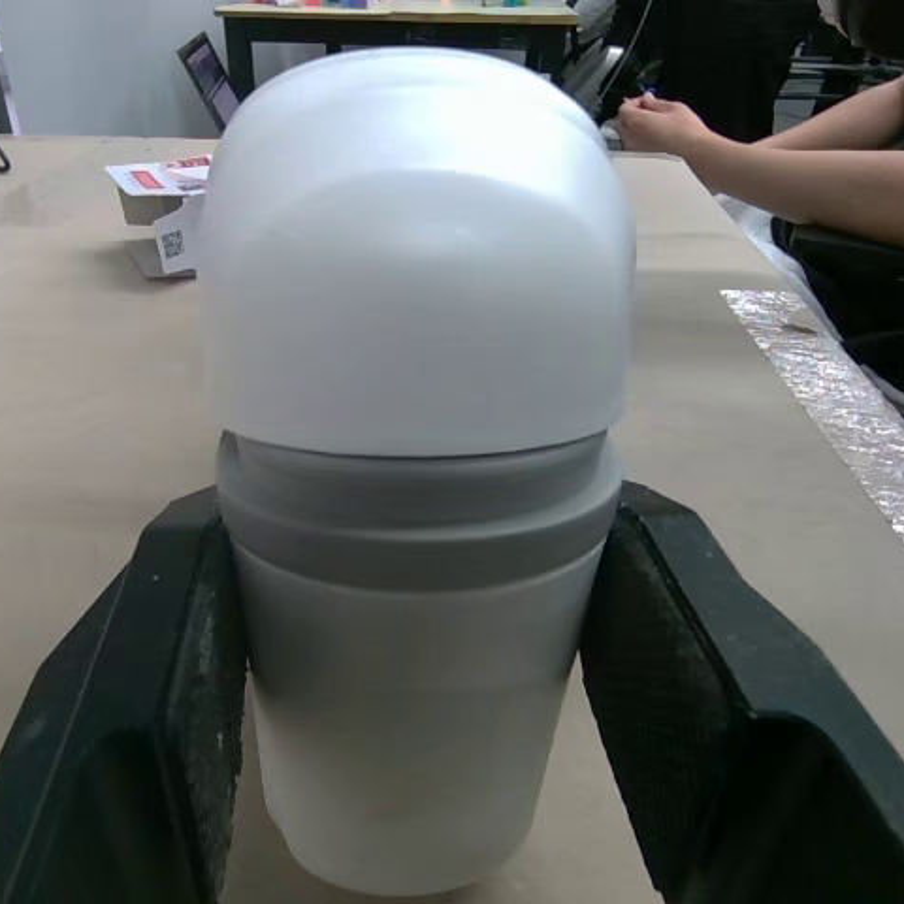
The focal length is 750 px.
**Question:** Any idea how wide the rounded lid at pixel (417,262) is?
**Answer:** roughly 1.6 inches

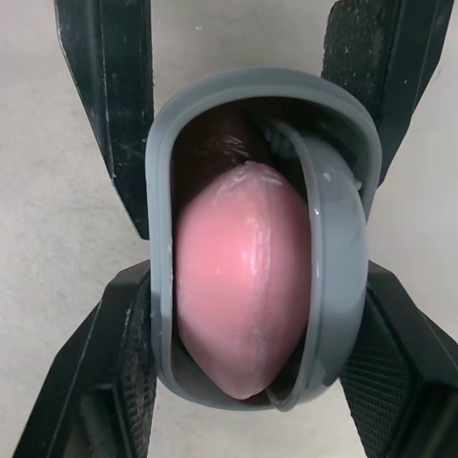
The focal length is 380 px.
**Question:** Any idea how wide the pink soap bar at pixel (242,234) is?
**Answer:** roughly 0.9 inches

